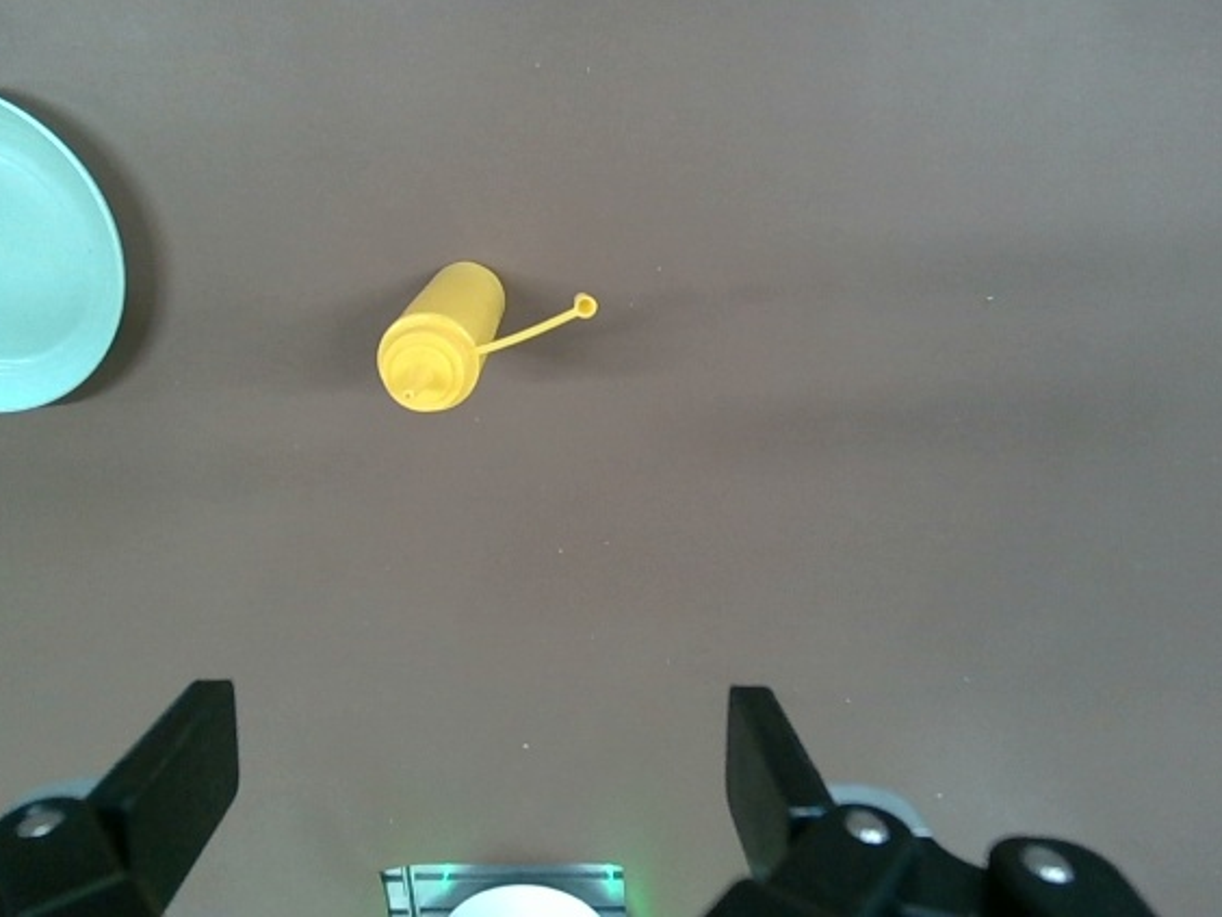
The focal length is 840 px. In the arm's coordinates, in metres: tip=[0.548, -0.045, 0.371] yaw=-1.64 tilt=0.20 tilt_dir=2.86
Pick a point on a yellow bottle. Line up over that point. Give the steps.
Yellow bottle: at (438, 347)
Spot straight below the gripper: (546, 311)
Offset right in the picture ~ -0.043 m
Offset up in the picture ~ 0.013 m (measured parallel to the ground, though from here the point appears below the landing spot)
Picture right, in the arm's axes = (cos(yaw), sin(yaw)) = (cos(-1.64), sin(-1.64)) = (-0.069, -0.998)
Picture up, in the arm's axes = (-sin(yaw), cos(yaw)) = (0.998, -0.069)
Move = offset right * picture right + offset up * picture up = -0.043 * (-0.069, -0.998) + 0.013 * (0.998, -0.069) = (0.016, 0.042) m
Goal = tip + move = (0.548, -0.045) + (0.016, 0.042) = (0.564, -0.003) m
Distance to move = sqrt(0.016**2 + 0.042**2) = 0.045 m
Lined up already (within 0.02 m)? 0.045 >= 0.02, so no
